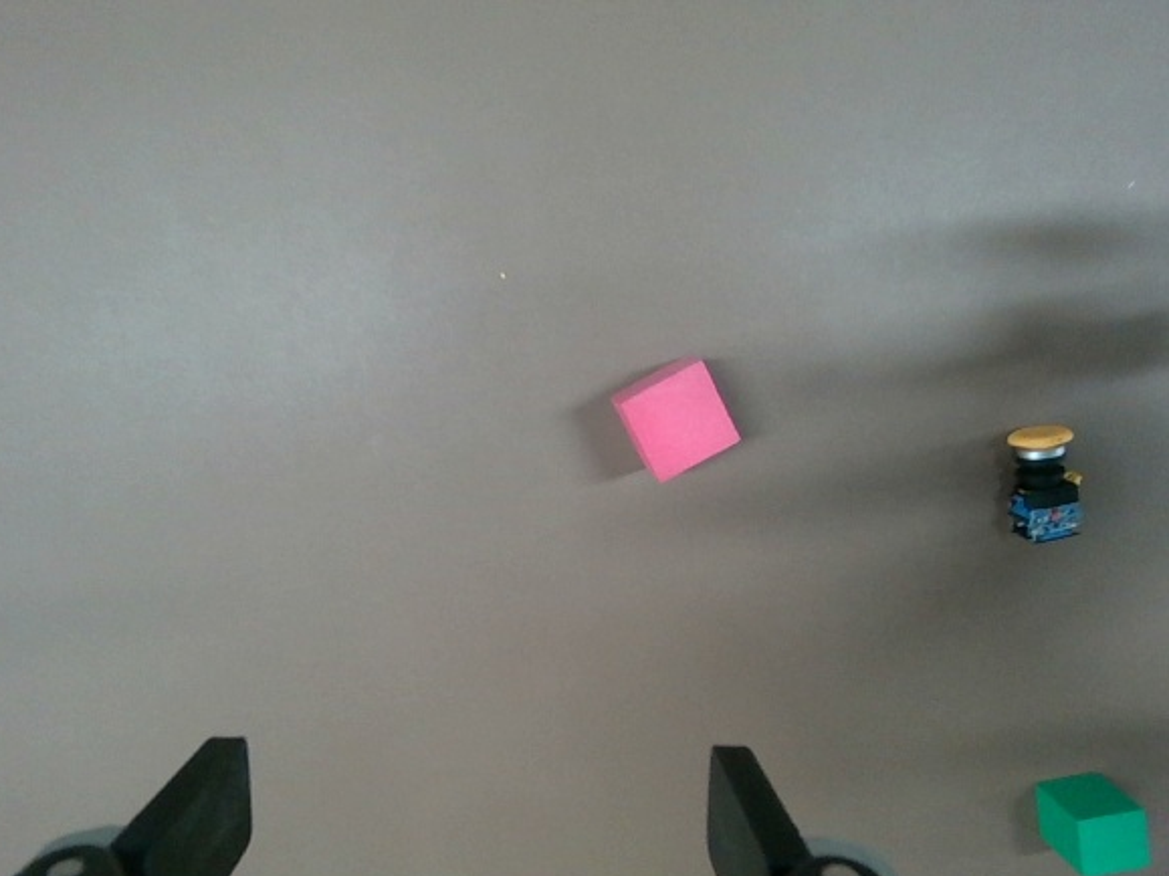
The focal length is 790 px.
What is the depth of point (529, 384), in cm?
56.0
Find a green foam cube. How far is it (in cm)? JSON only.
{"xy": [1095, 826], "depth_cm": 57.4}
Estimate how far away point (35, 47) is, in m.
0.518
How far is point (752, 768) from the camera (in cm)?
13.9
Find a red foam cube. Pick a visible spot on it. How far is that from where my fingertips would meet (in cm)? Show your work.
Where the fingertips would meet: pixel (480, 788), depth ≈ 16.4 cm
Red foam cube: pixel (673, 412), depth ≈ 50.4 cm
Ahead = object depth - fingertip depth = 50.4 - 16.4 = 34.0 cm
Right of the fingertips ≈ 10.3 cm
Down from the fingertips ≈ -11.4 cm
Straight-line distance = sqrt(ahead^2 + right^2 + down^2) = sqrt(34.0^2 + 10.3^2 + (-11.4)^2) = 37.3 cm
